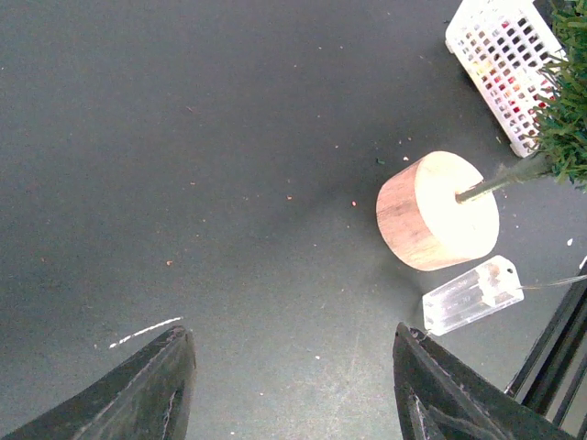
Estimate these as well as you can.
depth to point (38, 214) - 0.209 m
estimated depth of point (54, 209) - 0.213 m
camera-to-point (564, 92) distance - 0.182 m
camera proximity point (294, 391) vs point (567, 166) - point (567, 166)
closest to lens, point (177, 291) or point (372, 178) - point (177, 291)
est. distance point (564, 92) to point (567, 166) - 0.046 m
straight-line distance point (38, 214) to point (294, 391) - 0.193 m
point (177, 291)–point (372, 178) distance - 0.196 m
